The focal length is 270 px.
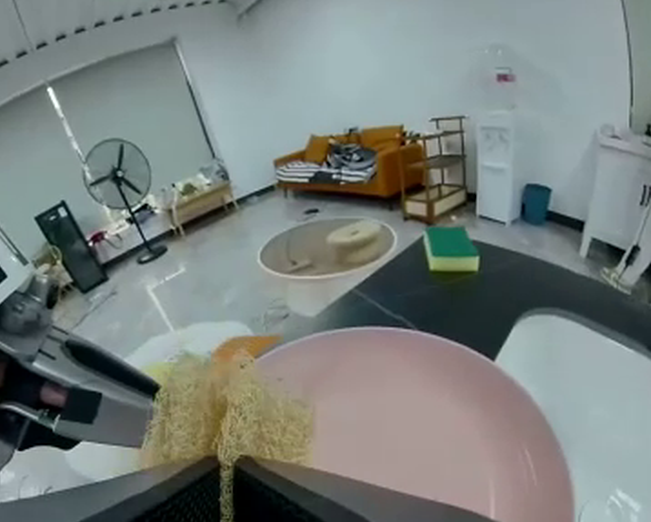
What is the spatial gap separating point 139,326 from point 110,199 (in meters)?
1.624

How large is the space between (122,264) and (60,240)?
787 millimetres

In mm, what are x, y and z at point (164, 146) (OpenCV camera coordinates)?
(-1884, -1526, 3009)

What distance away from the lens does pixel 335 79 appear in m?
2.980

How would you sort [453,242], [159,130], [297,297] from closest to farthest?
1. [453,242]
2. [297,297]
3. [159,130]

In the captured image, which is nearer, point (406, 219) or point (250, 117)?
point (406, 219)

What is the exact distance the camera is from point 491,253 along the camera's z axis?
1.261ft

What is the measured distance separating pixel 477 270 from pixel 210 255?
2.360 meters

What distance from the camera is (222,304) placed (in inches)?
64.92

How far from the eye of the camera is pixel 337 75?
2.940 metres

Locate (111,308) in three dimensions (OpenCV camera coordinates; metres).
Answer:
(-1.755, 0.337, 1.809)

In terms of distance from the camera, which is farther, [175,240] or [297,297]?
[175,240]

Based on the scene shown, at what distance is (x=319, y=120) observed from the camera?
340.9 centimetres

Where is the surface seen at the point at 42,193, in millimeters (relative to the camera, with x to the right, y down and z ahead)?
(-3050, -972, 2090)

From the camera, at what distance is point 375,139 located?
9.496ft

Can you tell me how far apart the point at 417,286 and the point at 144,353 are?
129.0 cm

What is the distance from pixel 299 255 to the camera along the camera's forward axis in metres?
1.424

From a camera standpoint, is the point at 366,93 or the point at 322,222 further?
the point at 366,93

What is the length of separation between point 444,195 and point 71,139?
3832 mm

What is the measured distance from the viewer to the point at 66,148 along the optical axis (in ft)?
7.233

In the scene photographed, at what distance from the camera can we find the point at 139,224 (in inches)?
103.33

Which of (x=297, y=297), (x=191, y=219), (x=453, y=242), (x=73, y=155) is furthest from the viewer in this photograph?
(x=191, y=219)

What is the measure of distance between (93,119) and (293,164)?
2.430 m
